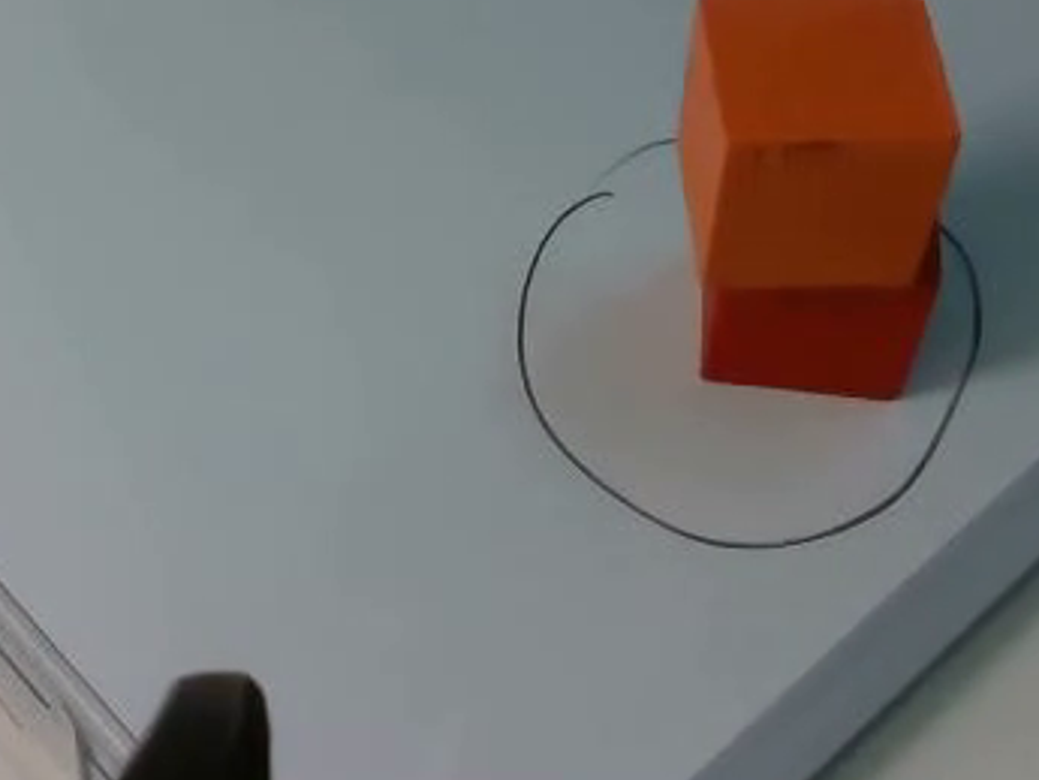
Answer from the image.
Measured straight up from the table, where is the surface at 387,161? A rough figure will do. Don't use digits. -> zero millimetres
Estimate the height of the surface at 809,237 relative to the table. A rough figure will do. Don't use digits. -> seventy millimetres
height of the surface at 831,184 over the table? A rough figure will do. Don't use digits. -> eighty-nine millimetres
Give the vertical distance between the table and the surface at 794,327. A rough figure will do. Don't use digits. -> thirty-one millimetres
